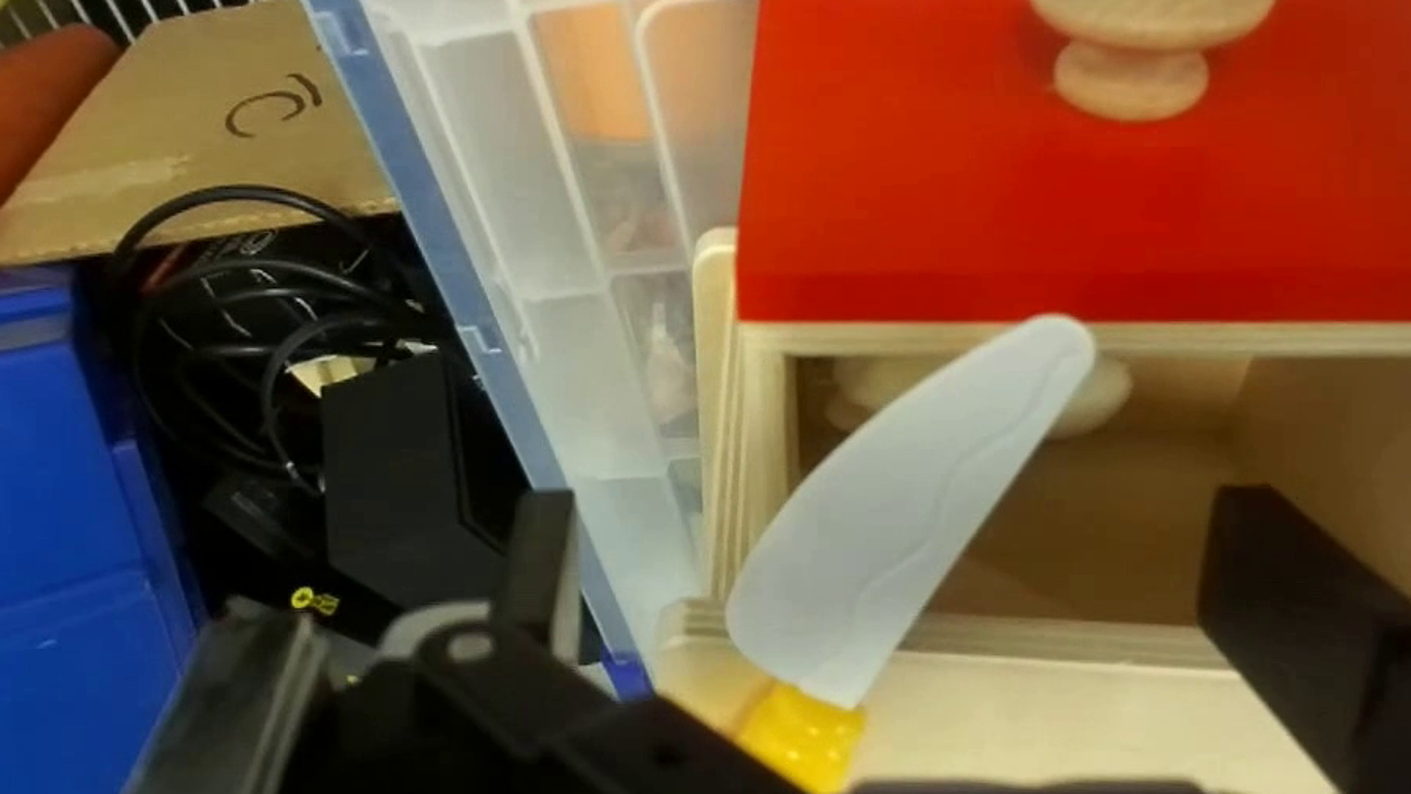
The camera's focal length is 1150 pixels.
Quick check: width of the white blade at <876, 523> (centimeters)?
2.2

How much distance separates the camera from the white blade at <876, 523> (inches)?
6.1

